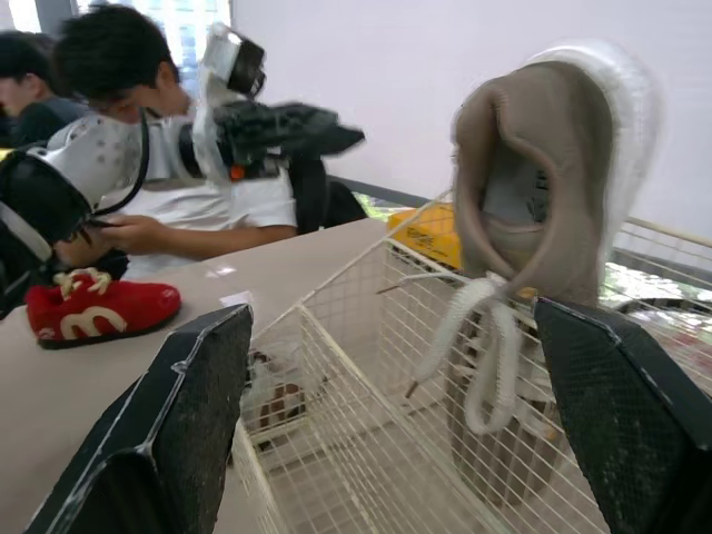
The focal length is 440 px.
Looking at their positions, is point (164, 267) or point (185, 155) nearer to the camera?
point (185, 155)

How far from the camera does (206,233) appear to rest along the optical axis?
896mm

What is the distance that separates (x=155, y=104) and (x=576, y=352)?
1.01 meters

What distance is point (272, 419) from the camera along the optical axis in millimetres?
361

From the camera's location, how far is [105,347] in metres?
0.49

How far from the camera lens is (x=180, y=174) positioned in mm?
364

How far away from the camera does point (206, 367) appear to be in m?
0.07

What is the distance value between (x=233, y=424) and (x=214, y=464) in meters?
0.01

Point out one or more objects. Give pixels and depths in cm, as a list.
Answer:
- red shoe (95, 306): 49.3 cm
- seated person (124, 100): 89.6 cm

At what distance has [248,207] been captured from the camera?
90.7 centimetres

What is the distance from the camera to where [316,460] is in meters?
0.35

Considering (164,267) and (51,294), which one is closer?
(51,294)

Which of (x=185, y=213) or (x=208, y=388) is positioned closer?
(x=208, y=388)

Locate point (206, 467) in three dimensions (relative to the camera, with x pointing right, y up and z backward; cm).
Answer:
(-2.5, -3.3, -7.2)

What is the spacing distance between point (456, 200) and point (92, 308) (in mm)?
452

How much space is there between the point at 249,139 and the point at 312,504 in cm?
27.2

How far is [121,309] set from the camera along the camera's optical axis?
50.0cm

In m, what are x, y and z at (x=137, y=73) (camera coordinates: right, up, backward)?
(-0.452, 0.406, -0.897)
